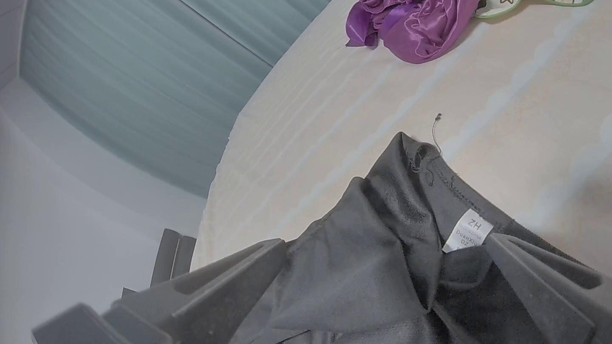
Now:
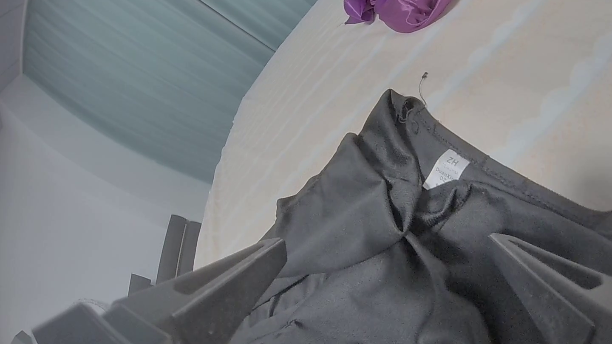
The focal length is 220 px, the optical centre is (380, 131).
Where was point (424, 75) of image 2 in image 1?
[438, 117]
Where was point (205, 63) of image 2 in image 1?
[202, 76]
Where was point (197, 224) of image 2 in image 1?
[191, 240]
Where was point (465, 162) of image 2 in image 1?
[488, 226]
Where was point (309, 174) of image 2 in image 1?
[311, 216]
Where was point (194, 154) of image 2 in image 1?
[189, 167]
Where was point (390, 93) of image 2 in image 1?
[401, 137]
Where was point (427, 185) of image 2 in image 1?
[447, 248]
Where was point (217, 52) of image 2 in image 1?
[214, 66]
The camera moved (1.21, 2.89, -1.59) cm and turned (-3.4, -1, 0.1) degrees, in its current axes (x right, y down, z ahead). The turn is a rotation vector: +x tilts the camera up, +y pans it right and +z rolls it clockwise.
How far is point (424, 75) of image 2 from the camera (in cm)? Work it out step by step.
Same point in image 1: (438, 117)
Lens distortion: small
Without the rotation = (438, 117) rotated by (3.4, 1, -0.1) degrees = (442, 104)
Shift in y = 104 − 75 = 29 px
Pixels from centre = 104 − 131 = -27 px
Depth = (focal length × move down − pixels from centre × move ahead) ÷ shift = (220 × 2.89 − (-27) × (-1.59)) ÷ 29 = (635.8 − 42.93) ÷ 29 = 592.87 ÷ 29 = 20.4 cm
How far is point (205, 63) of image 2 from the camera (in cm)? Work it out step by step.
Same point in image 1: (202, 76)
Lens distortion: too large to triangulate
Depth by eye ≈ 136.4 cm
